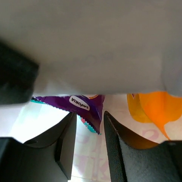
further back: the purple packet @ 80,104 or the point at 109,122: the purple packet @ 80,104
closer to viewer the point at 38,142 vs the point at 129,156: the point at 129,156
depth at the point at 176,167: 1in
